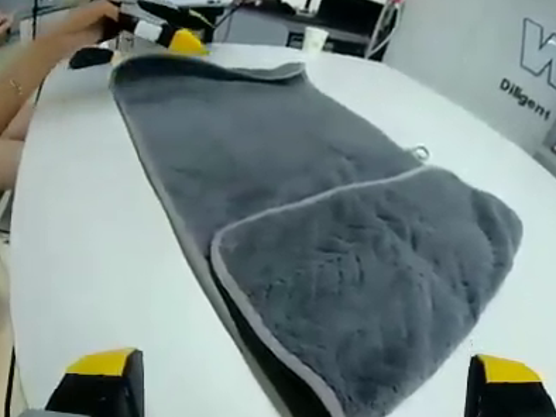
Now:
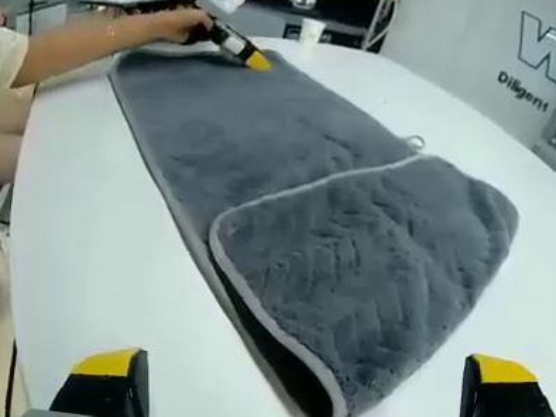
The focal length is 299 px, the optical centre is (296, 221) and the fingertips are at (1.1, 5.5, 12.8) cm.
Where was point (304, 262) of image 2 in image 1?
[306, 279]
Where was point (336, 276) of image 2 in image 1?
[339, 293]
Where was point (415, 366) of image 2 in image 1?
[418, 384]
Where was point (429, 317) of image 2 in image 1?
[433, 333]
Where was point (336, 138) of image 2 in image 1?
[340, 150]
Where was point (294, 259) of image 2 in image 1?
[296, 276]
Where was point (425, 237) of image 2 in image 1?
[429, 251]
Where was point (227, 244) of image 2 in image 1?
[229, 260]
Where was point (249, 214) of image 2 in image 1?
[251, 229]
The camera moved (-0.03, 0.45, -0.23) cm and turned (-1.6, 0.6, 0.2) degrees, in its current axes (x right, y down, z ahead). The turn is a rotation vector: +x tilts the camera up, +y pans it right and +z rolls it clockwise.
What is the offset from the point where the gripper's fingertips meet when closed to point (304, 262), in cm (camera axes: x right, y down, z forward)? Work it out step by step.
In image 1: (306, 279)
Lens distortion: small
Without the rotation = (306, 279) rotated by (1.6, -0.6, -0.2) degrees = (303, 270)
Parallax in y = 270 - 262 = 8 px, too small to triangulate
Depth ≈ 18.4 cm
Right of the camera = (x - centre x) · depth / focal length = (304 - 296) · 18.4 / 299 = 0.5 cm
Down from the camera = (y - centre y) · depth / focal length = (262 - 221) · 18.4 / 299 = 2.5 cm
Offset = (right, down, depth) - fingertips = (0.5, 2.5, 18.4) - (1.1, 5.5, 12.8) = (-0.6, -3.0, 5.6) cm
Between the fingers? no
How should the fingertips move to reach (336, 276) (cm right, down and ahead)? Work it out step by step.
In image 1: (339, 293)
Lens distortion: small
Without the rotation = (339, 293) rotated by (1.6, -0.6, -0.2) degrees = (336, 284)
Parallax in y = 284 - 276 = 8 px, too small to triangulate
Depth ≈ 18.1 cm
Right of the camera = (x - centre x) · depth / focal length = (336 - 296) · 18.1 / 299 = 2.4 cm
Down from the camera = (y - centre y) · depth / focal length = (276 - 221) · 18.1 / 299 = 3.3 cm
Offset = (right, down, depth) - fingertips = (2.4, 3.3, 18.1) - (1.1, 5.5, 12.8) = (1.3, -2.2, 5.3) cm
Between the fingers? no
